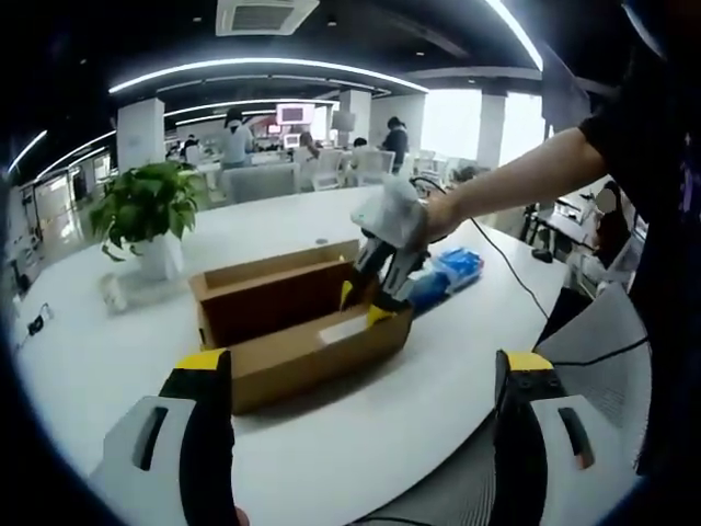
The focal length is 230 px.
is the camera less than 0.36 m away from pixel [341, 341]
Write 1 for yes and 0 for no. 1
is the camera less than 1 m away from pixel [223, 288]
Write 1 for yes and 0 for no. 1
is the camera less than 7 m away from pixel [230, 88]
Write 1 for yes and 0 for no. 1
